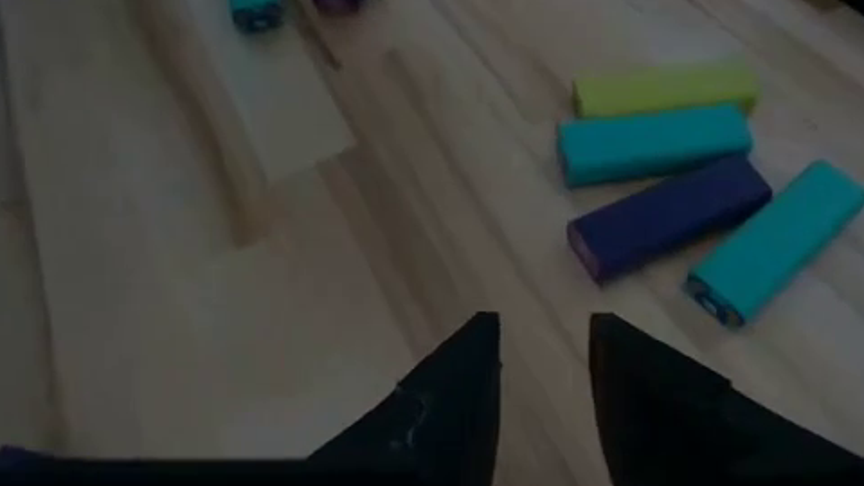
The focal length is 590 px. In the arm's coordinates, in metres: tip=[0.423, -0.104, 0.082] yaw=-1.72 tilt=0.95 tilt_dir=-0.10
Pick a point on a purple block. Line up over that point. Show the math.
Purple block: pixel (708, 198)
Going straight down, the gripper lands at: (544, 453)
Gap right in the picture ≈ 0.066 m
Gap up in the picture ≈ 0.087 m
Picture right, in the arm's axes = (cos(yaw), sin(yaw)) = (cos(-1.72), sin(-1.72)) = (-0.149, -0.989)
Picture up, in the arm's axes = (-sin(yaw), cos(yaw)) = (0.989, -0.149)
Move = gap right × picture right + gap up × picture up = 0.066 × (-0.149, -0.989) + 0.087 × (0.989, -0.149) = (0.076, -0.078) m
Target = tip + move = (0.423, -0.104) + (0.076, -0.078) = (0.499, -0.182) m
Distance to move = √(0.076² + (-0.078)²) = 0.109 m
Already lined up (within 0.02 m)? 0.109 ≥ 0.02, so no
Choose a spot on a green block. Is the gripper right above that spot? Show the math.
Green block: pixel (767, 251)
Going straight down, the gripper lands at: (544, 453)
Gap right in the picture ≈ 0.081 m
Gap up in the picture ≈ 0.064 m
Picture right, in the arm's axes = (cos(yaw), sin(yaw)) = (cos(-1.72), sin(-1.72)) = (-0.149, -0.989)
Picture up, in the arm's axes = (-sin(yaw), cos(yaw)) = (0.989, -0.149)
Move = gap right × picture right + gap up × picture up = 0.081 × (-0.149, -0.989) + 0.064 × (0.989, -0.149) = (0.051, -0.090) m
Target = tip + move = (0.423, -0.104) + (0.051, -0.090) = (0.474, -0.194) m
Distance to move = √(0.051² + (-0.090)²) = 0.103 m
Lined up (within 0.02 m)? 0.103 ≥ 0.02, so no
